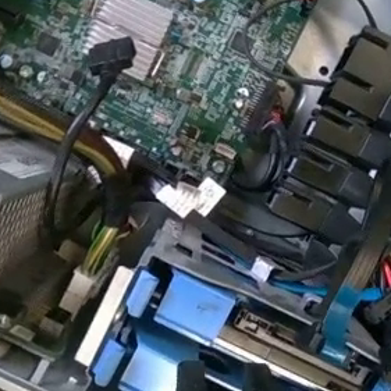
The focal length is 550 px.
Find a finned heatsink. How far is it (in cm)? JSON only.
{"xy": [124, 20], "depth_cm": 32.4}
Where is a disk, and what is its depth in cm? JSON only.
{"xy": [288, 351], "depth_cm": 22.5}
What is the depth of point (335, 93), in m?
0.263
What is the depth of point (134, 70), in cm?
32.9
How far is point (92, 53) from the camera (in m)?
0.287
